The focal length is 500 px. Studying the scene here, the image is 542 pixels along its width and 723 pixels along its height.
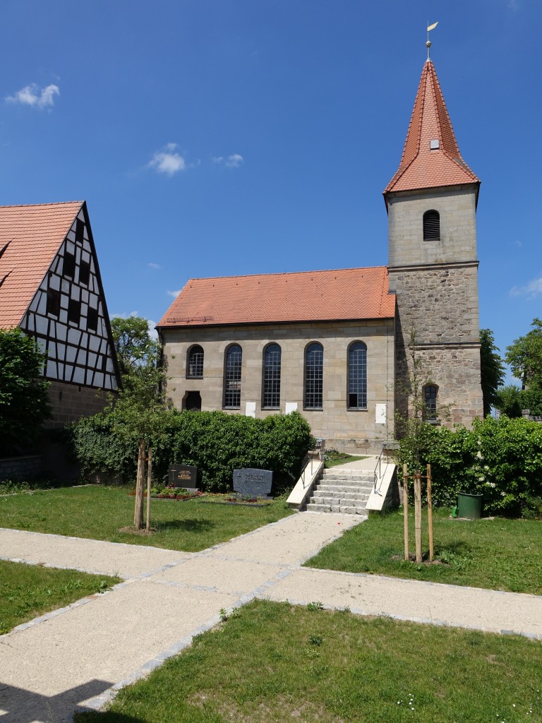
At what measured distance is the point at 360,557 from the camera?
9117 millimetres

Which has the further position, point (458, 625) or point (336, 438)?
point (336, 438)

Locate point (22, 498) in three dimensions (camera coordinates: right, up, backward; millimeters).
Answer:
(-7566, -4165, -15391)

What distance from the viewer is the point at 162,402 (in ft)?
41.1

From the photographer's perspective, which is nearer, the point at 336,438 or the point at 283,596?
the point at 283,596

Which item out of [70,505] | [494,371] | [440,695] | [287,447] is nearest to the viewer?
[440,695]

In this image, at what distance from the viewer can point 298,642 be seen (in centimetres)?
535

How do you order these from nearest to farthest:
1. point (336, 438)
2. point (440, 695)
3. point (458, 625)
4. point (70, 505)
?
point (440, 695), point (458, 625), point (70, 505), point (336, 438)

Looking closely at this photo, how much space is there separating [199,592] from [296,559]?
2.58m

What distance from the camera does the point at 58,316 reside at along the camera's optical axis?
22.2 meters

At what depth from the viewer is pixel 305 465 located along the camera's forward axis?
18203mm

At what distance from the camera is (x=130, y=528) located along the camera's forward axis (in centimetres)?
1106

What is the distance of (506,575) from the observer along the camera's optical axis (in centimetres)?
820

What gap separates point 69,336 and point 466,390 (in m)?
19.8

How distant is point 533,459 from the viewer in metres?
14.2

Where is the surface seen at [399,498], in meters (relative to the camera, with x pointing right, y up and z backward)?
(4.10, -4.35, -16.06)

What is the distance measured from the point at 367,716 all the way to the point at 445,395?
2413 centimetres

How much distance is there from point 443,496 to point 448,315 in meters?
14.5

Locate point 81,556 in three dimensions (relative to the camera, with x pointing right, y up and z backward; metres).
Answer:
(-3.29, -3.38, -8.77)

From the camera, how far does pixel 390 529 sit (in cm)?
1192

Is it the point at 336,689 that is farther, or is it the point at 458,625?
the point at 458,625

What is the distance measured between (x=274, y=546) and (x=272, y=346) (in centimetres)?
2007

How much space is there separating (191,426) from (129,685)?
1481cm
